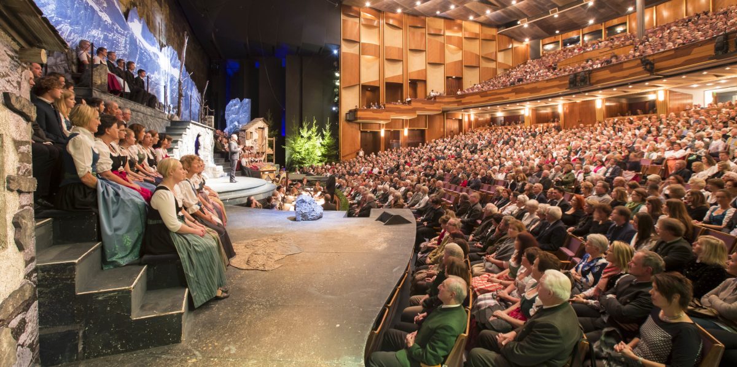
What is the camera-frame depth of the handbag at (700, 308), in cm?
213.1
